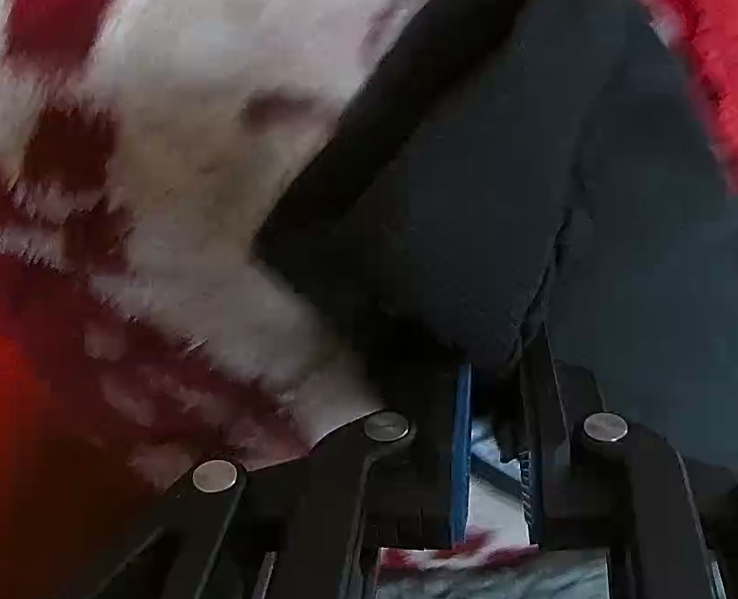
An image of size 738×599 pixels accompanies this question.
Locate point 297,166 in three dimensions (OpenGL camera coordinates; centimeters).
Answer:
(-1.9, 3.3, -13.9)

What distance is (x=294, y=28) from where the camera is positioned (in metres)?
0.13

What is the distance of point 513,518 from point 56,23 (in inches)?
8.90

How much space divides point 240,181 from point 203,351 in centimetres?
4.8

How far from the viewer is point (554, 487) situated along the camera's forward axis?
0.241ft

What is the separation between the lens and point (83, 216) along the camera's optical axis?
127 mm

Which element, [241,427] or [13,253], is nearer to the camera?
[13,253]

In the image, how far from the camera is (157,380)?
0.501 ft

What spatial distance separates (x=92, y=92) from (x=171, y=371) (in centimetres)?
7.7

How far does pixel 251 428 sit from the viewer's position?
160 millimetres

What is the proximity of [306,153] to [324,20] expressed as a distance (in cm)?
3.7

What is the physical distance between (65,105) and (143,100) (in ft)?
0.07

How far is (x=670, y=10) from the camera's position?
329 millimetres

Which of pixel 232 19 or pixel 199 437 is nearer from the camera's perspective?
pixel 232 19

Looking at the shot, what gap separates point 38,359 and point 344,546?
12.0 centimetres

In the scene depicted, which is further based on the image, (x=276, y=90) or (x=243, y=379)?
(x=243, y=379)

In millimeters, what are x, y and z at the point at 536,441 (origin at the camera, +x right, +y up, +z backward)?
(25, -23, -82)

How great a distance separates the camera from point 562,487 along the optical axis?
0.07 m

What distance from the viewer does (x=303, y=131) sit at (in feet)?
0.45

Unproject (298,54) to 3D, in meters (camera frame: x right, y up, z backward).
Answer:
(-0.020, 0.062, -0.133)

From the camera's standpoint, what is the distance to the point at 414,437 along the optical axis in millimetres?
83
